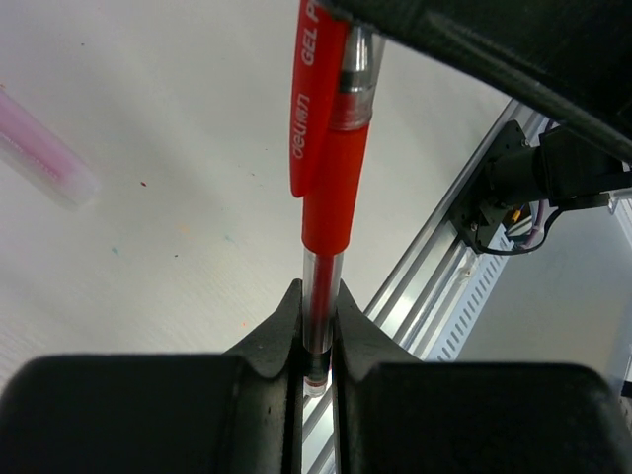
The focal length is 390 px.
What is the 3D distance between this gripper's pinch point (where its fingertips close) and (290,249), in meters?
0.177

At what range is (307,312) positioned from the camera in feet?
0.340

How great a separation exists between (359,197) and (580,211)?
460 mm

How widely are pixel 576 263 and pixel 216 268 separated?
0.570m

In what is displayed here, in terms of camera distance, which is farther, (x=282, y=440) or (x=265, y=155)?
(x=265, y=155)

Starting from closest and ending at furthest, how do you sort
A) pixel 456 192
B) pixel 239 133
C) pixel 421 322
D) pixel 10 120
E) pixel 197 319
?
pixel 10 120 → pixel 197 319 → pixel 239 133 → pixel 421 322 → pixel 456 192

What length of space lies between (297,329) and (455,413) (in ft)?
0.235

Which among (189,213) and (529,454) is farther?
(189,213)

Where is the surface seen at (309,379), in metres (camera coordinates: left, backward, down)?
(0.004, -0.117, 0.043)

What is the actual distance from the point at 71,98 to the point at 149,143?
2.04 inches

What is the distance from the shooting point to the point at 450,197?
444mm

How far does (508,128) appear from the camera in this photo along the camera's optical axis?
1.672ft

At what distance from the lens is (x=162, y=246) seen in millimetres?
268

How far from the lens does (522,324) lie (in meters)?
0.503

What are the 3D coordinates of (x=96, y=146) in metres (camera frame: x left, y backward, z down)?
(0.147, -0.250, -0.060)

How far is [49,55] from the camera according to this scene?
240mm

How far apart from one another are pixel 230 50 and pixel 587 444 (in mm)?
337

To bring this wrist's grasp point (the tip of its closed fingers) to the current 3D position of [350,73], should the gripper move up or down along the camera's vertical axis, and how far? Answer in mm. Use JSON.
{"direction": "up", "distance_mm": 43}

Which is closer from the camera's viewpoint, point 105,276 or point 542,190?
point 105,276

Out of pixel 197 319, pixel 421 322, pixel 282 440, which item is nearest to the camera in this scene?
pixel 282 440

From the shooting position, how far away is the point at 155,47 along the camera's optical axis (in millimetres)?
276

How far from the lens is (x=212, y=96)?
297mm

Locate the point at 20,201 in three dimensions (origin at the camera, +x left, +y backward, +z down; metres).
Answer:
(0.178, -0.226, -0.022)

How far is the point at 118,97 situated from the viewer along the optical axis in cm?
26.0

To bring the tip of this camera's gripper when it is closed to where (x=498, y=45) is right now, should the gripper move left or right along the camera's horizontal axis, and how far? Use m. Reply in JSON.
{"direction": "right", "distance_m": 0.025}

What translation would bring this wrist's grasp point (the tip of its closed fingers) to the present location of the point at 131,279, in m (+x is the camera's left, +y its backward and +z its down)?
(0.124, -0.106, 0.009)

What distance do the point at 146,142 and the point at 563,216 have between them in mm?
590
